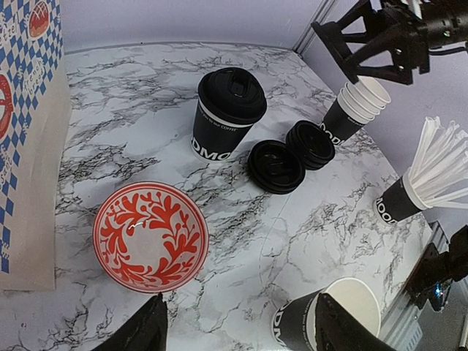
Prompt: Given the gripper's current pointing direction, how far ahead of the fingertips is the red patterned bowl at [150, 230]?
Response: The fingertips would draw level with the red patterned bowl at [150, 230] after a forward move of 15.5 centimetres.

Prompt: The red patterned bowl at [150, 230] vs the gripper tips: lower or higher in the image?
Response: In the image, the red patterned bowl at [150, 230] appears higher than the gripper tips.

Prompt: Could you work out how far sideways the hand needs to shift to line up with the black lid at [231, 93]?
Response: The side offset from the fingertips to the black lid at [231, 93] works out to 1.0 centimetres to the left.

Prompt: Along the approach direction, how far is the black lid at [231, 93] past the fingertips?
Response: The fingertips would draw level with the black lid at [231, 93] after a forward move of 23.1 centimetres.

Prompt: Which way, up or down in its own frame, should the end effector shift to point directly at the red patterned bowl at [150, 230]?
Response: To aim directly at the red patterned bowl at [150, 230], the end effector must shift, in its own frame, down.

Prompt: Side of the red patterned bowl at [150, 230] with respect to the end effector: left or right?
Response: To reach the red patterned bowl at [150, 230], the hand has to go left.

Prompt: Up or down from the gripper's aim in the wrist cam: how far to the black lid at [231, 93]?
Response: According to the wrist camera, the black lid at [231, 93] sits relative to the claw's center line at 6.5 centimetres up.

